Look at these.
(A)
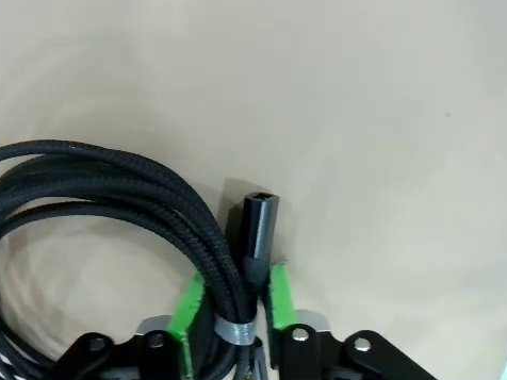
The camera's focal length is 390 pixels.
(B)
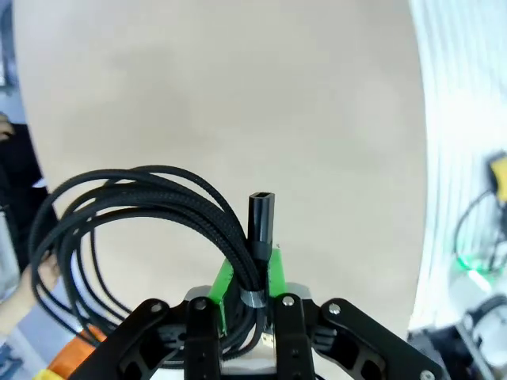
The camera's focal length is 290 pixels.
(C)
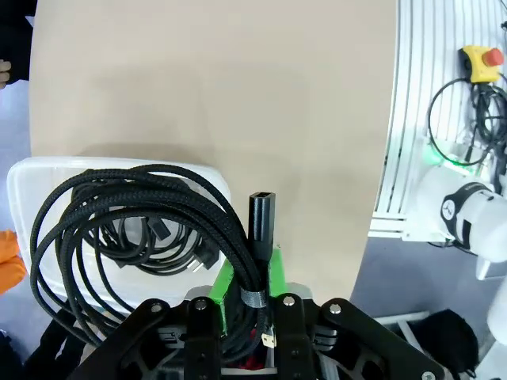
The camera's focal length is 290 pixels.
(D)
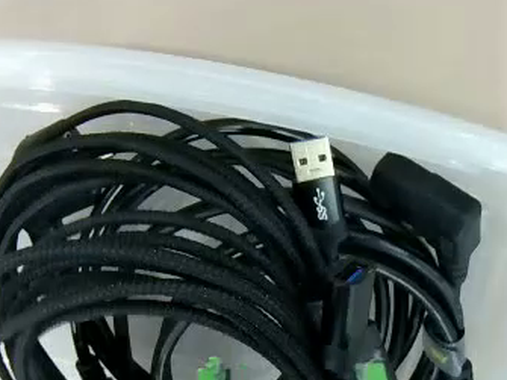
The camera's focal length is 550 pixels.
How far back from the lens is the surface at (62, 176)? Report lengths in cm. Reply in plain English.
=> Its depth is about 17.7 cm.
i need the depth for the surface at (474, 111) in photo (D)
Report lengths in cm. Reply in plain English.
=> Somewhere near 23.4 cm.
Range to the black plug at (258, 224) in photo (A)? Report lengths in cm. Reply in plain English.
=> About 13.5 cm from the camera.
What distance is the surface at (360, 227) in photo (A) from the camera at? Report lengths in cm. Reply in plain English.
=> Somewhere near 15.3 cm.
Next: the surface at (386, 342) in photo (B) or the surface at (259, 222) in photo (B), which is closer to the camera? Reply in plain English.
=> The surface at (386, 342) in photo (B) sits closer.
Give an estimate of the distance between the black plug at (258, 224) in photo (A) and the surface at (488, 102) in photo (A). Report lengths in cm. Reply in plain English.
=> Looks like 11.2 cm.
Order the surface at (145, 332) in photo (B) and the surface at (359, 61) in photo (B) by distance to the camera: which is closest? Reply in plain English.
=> The surface at (145, 332) in photo (B) is closer to the camera.
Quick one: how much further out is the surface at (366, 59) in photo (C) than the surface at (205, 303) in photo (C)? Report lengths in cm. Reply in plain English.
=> I'd say 24.7 cm.
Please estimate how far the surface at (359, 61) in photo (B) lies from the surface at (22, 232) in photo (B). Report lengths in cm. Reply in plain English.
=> Close to 73.5 cm.
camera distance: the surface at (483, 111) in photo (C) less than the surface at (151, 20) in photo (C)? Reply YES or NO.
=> NO
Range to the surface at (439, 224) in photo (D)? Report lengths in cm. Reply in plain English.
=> 17.7 cm, roughly.
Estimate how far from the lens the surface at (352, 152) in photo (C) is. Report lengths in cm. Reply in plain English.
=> It's 40.1 cm away.
